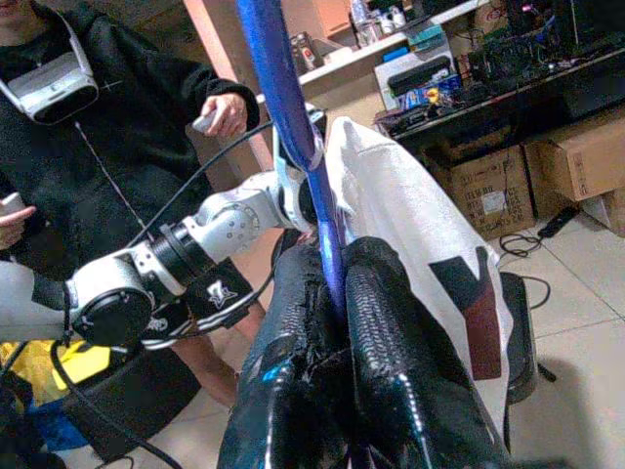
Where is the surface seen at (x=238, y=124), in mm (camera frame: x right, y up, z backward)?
(-157, 222, -834)

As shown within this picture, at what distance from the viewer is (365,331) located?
0.206 ft

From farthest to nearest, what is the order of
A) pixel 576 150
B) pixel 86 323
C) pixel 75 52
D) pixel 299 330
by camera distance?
pixel 576 150 → pixel 75 52 → pixel 86 323 → pixel 299 330

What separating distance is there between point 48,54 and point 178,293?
0.770 metres

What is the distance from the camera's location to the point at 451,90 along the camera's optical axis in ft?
4.875

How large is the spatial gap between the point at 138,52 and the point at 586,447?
133.5 centimetres

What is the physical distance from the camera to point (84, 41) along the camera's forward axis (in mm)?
866

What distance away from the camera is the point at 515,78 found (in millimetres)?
1277

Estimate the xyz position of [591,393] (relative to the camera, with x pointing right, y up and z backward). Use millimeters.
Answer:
(674, -396, -953)

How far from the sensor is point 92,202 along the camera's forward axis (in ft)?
2.840

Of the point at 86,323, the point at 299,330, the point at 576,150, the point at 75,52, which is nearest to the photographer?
the point at 299,330

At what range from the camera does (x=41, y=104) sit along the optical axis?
0.812 metres

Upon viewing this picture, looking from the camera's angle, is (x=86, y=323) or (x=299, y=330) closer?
(x=299, y=330)

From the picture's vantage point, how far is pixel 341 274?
0.251 ft

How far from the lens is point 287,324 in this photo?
0.215 feet

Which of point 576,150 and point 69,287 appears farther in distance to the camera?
point 576,150

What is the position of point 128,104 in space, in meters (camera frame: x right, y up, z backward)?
(-0.415, 0.282, -0.882)

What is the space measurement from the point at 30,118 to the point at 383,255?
3.266 feet

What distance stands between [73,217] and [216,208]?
25.44 inches

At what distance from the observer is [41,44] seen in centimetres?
84.4

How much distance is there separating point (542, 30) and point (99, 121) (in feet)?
4.286

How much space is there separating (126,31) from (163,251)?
0.755 m

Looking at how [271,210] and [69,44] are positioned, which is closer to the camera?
[271,210]
